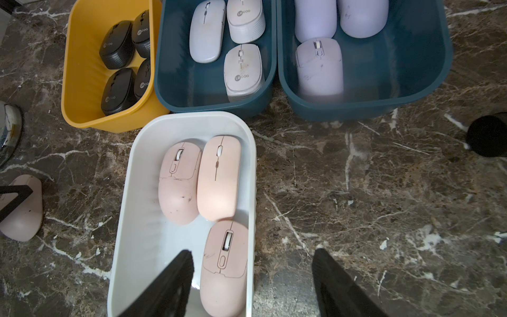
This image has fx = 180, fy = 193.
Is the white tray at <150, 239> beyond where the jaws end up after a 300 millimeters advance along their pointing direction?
Nope.
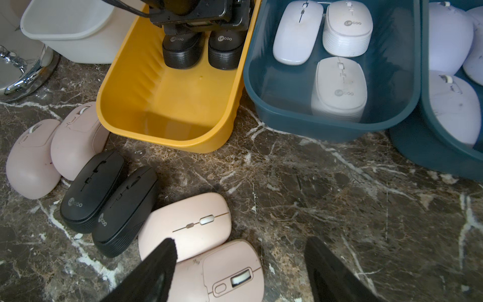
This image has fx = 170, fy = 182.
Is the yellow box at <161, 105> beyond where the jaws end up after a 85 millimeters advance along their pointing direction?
Yep.
